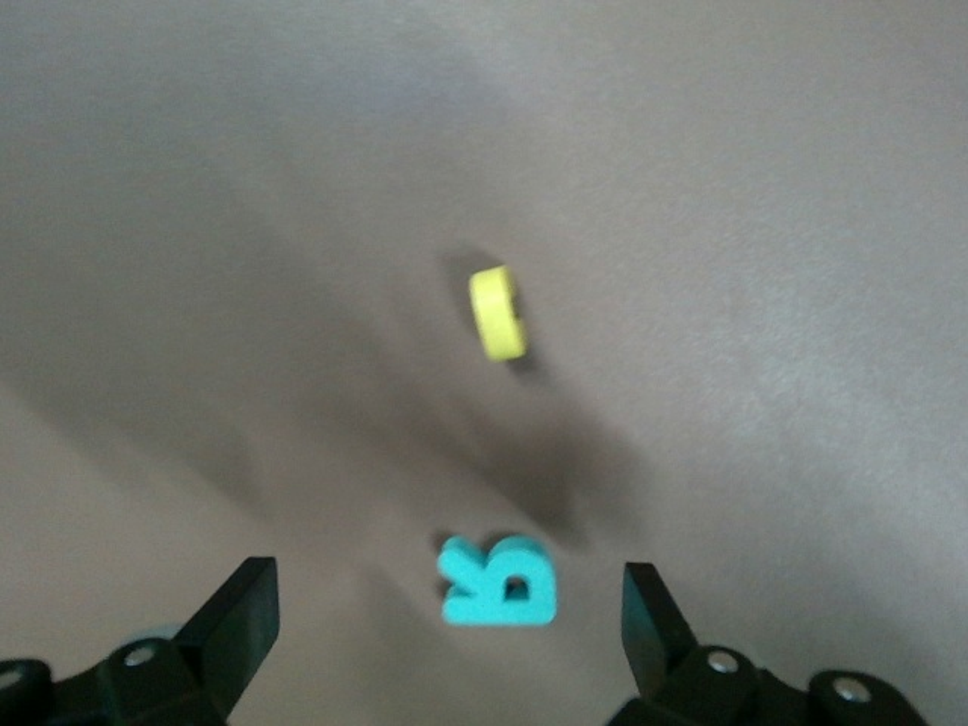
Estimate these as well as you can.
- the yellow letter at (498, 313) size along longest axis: 0.9 inches
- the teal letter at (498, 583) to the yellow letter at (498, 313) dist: 3.3 inches
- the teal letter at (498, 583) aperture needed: 1.3 inches
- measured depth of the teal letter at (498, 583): 6.8 inches
